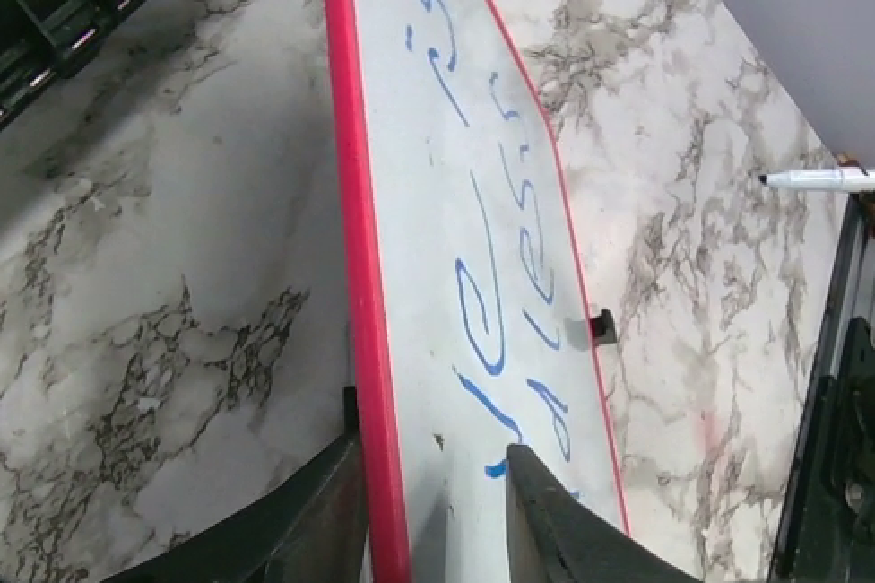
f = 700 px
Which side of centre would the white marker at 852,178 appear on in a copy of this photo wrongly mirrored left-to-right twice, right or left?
right
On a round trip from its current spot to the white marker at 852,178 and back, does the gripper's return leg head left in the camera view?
yes
